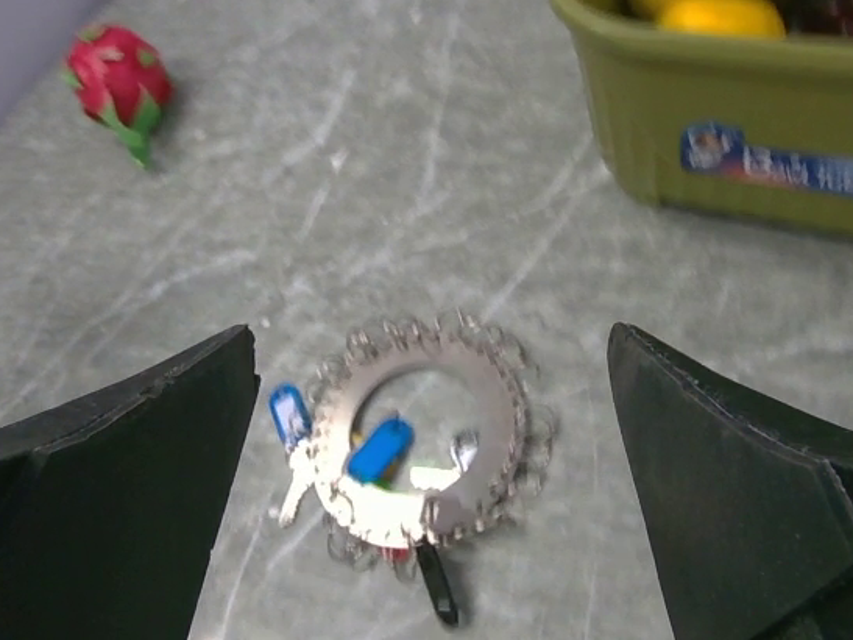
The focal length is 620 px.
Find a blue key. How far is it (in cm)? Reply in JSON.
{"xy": [389, 440], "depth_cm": 38.1}
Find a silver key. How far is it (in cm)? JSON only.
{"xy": [303, 472], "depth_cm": 39.7}
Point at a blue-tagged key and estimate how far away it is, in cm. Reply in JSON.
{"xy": [289, 412], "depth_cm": 42.0}
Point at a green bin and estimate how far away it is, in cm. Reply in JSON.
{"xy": [799, 131], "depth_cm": 30.1}
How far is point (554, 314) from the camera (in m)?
0.41
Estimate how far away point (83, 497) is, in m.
0.08
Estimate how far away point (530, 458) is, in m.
0.36
